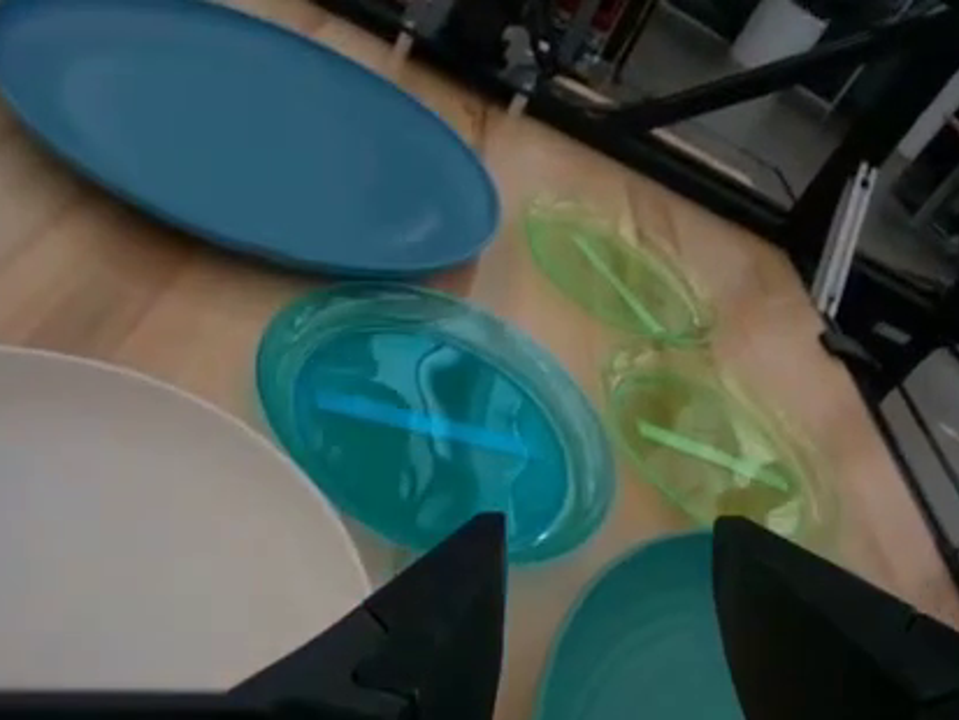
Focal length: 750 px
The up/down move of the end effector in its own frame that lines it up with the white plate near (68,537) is 44 mm down.
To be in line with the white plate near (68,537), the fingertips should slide 144 mm left.
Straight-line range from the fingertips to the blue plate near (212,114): 402 mm.
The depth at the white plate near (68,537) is 206 mm.
